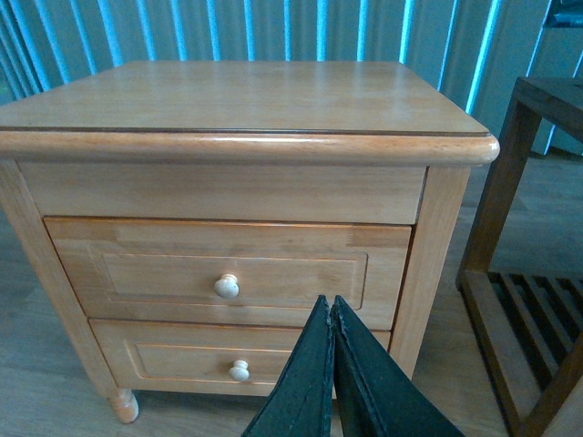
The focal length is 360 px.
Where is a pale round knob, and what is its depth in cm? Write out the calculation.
Pixel: (225, 287)
Edges: (214, 286), (238, 286)
Size in pixels = 238 - 214 = 24 px
True size ≈ 2.4 cm
Distance = focal length * true size / size in pixels = 360 * 2.4 / 24 = 36.0 cm
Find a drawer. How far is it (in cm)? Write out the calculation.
Pixel: (132, 269)
Edges: (65, 269), (400, 278)
Size in pixels = sqrt((400 - 65)^2 + (278 - 269)^2) = 335 px
True size ≈ 36.0 cm
Distance = focal length * true size / size in pixels = 360 * 36.0 / 335 = 38.7 cm
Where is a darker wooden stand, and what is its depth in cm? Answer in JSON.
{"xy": [526, 319], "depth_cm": 66.8}
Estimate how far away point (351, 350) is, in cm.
7.5
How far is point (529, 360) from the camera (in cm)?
62.4
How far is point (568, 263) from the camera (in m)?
0.911
